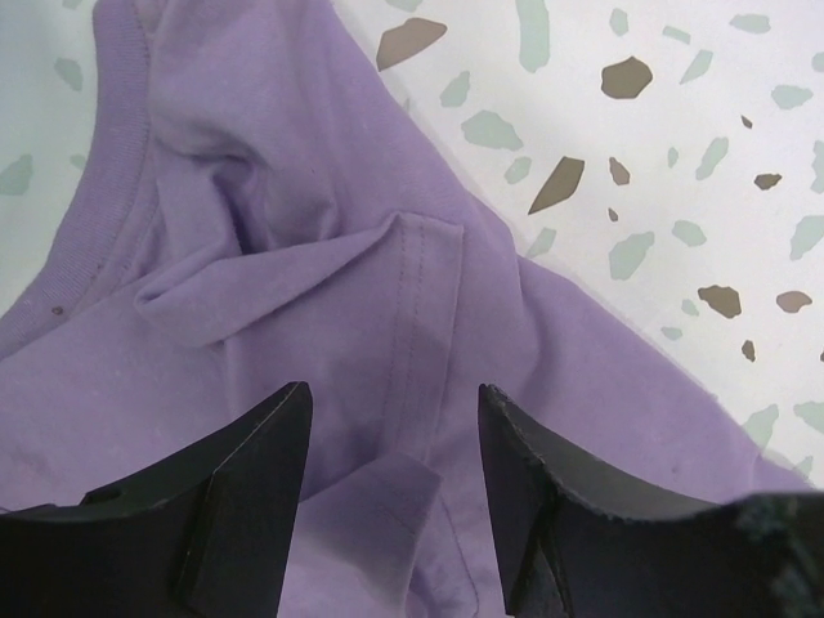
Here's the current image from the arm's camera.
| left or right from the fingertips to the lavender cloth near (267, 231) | left |
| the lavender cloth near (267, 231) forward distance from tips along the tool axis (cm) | 5.1 |
